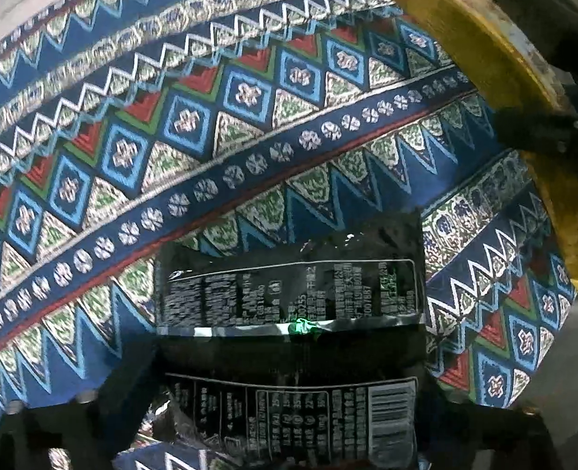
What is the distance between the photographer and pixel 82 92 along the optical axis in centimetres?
11.5

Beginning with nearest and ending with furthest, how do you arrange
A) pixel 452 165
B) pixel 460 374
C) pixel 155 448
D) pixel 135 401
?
pixel 135 401
pixel 155 448
pixel 460 374
pixel 452 165

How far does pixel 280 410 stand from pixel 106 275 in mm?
88

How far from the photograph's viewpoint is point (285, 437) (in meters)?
0.066

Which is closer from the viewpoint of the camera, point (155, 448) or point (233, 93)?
point (155, 448)

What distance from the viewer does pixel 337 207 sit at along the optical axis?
0.123m

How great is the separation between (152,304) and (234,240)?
4.3 centimetres

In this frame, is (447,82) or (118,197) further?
(447,82)

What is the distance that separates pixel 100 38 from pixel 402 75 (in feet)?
0.610

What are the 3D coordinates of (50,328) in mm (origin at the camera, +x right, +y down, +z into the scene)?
(-108, 40, 92)

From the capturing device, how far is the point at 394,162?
0.132m

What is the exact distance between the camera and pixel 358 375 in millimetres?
69

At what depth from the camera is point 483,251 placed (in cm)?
12.7

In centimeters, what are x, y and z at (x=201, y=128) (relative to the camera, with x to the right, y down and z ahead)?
(-3.9, -5.0, 12.3)

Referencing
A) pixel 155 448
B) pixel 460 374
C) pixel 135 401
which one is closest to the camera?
pixel 135 401

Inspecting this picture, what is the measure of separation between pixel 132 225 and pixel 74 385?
0.078 meters

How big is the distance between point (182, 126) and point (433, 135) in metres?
0.130

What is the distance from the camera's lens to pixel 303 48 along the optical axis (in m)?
0.140

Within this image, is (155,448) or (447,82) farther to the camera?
(447,82)

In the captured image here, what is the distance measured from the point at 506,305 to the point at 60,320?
0.224m

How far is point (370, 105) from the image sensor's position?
138mm

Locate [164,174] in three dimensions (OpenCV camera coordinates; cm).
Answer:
(-5.4, -2.7, 11.6)

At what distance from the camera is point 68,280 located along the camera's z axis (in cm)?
9.9
